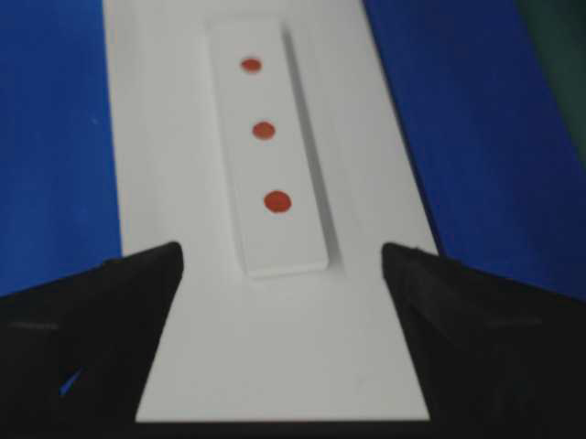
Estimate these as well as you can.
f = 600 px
For this image, determine the depth of the spot at column 227, row 96. Measure in mm. Just the number.
458

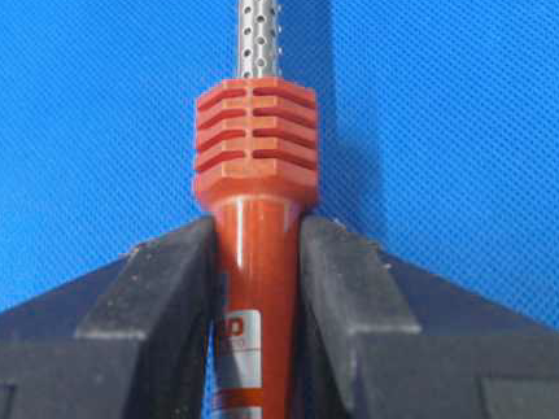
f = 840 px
For this image, determine the depth of the spot at column 451, row 4. Measure in mm. Just the number.
174

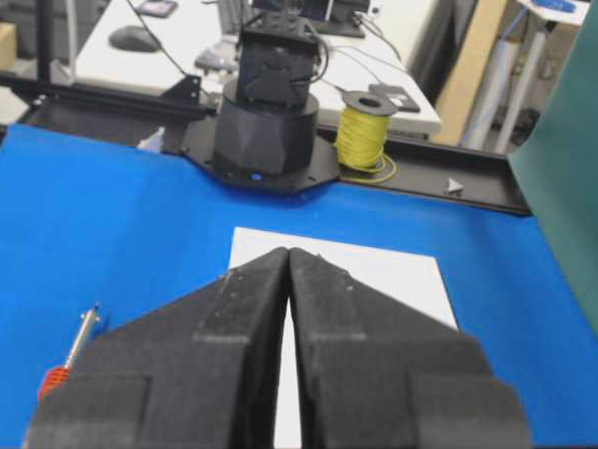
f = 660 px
For this image, determine the depth of the spot at column 522, row 263. Measure in mm. Just the number.
655

